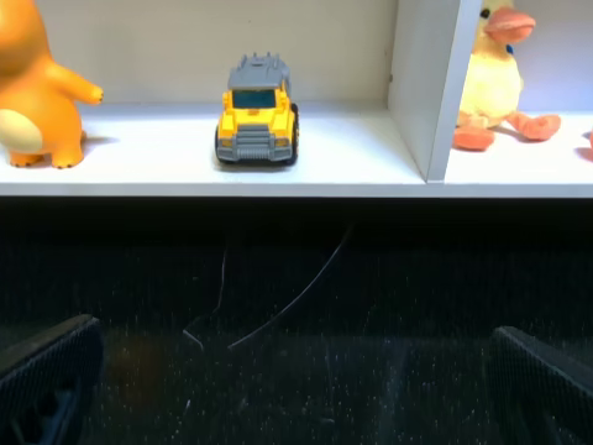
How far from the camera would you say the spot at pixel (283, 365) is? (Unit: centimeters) Close to 27.4cm.
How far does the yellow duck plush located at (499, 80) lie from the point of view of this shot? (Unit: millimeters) 340mm, roughly.
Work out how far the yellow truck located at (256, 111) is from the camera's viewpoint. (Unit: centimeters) Estimated at 29.3cm.
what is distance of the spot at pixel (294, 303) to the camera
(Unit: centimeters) Looks like 32.3cm.
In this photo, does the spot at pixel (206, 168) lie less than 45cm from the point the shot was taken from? yes
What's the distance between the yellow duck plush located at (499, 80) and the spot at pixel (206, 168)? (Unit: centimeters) I get 25.2cm.
